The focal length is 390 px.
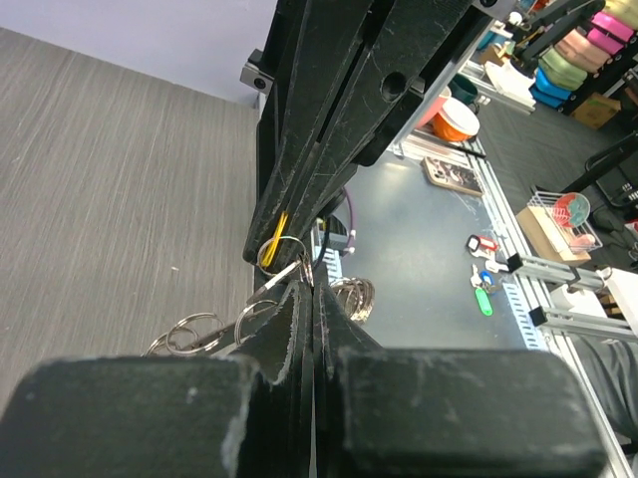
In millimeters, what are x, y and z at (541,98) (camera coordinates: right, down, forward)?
(2325, -1500, 4059)

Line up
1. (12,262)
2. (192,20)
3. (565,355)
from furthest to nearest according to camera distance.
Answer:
(565,355) > (192,20) > (12,262)

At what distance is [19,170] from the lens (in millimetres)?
443

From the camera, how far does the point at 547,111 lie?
4127 mm

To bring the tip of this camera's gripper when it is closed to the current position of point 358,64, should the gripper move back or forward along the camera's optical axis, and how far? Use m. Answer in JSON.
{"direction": "back", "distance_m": 0.018}

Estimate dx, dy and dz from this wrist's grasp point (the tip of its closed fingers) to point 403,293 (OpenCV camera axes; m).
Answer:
(0.129, 0.061, 0.441)

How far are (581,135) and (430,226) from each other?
4.455m

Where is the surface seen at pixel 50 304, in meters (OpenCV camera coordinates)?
(-0.264, 0.062, 0.380)

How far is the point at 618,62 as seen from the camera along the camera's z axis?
3.793 metres

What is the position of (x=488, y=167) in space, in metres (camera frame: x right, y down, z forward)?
(0.414, -0.179, 0.953)

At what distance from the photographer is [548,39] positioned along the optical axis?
1134mm

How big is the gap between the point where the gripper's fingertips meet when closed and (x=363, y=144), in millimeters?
57

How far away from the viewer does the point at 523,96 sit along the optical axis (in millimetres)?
1245

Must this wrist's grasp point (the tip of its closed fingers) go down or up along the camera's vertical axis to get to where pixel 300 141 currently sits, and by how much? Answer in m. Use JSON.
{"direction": "up", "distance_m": 0.053}

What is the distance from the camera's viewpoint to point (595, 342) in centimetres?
87.7

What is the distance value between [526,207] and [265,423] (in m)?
2.772

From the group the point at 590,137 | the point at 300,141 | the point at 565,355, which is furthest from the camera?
the point at 590,137

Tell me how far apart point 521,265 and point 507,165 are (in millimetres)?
2491

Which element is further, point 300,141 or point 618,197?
point 618,197

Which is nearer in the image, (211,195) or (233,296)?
(233,296)

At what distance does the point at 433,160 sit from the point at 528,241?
6.382 feet

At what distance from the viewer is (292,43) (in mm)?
152

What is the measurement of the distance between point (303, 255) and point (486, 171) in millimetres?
902

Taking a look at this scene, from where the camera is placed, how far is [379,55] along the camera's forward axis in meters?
0.129

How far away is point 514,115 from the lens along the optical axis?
3641mm

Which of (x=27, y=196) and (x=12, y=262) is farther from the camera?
(x=27, y=196)

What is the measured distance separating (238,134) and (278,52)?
1.591 ft
